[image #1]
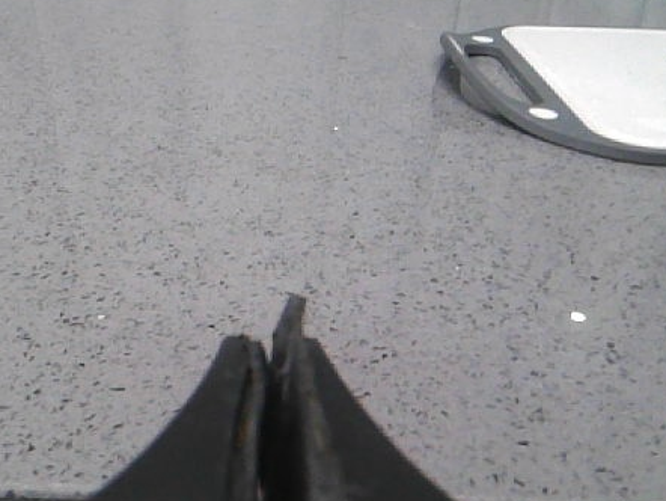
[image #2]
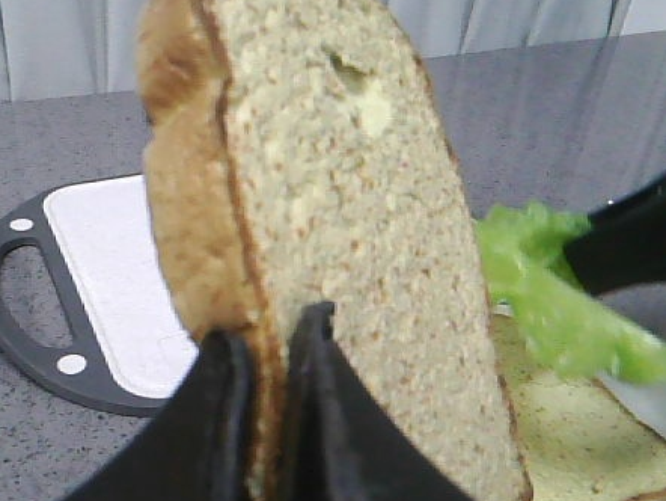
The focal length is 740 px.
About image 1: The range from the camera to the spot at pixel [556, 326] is 9.8 in.
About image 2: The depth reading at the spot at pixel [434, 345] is 6.7 in.
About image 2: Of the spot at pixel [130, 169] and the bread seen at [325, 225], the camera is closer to the bread seen at [325, 225].
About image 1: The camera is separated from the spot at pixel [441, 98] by 17.3 in.
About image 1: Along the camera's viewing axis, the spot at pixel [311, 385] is 4.0 in out.
